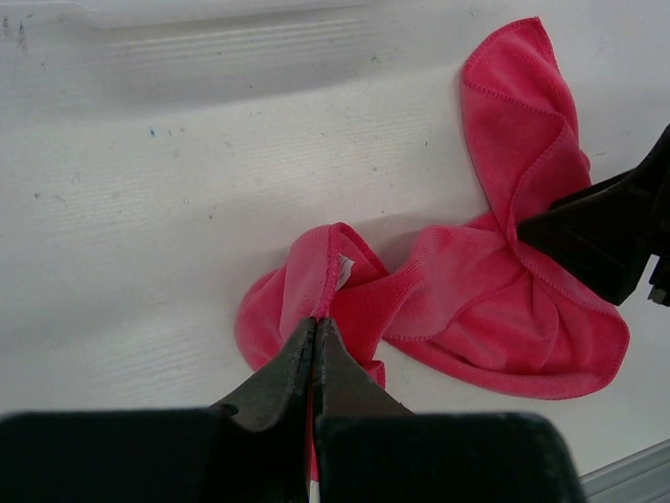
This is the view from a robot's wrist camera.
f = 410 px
<question>does the spot at pixel (310, 407) exceed 20 cm in distance from the camera
Write 1 for yes and 0 for no.</question>
<answer>0</answer>
<question>Which one is closer up, the spot at pixel (34, 277) or the spot at pixel (588, 432)?</question>
<answer>The spot at pixel (34, 277).</answer>
<question>Depth reading at the spot at pixel (174, 263)?</question>
<answer>26.6 cm.</answer>
<question>Not the pixel distance, the real one: how far is the spot at pixel (588, 432) from the spot at pixel (34, 277)?</question>
<answer>44.6 cm.</answer>
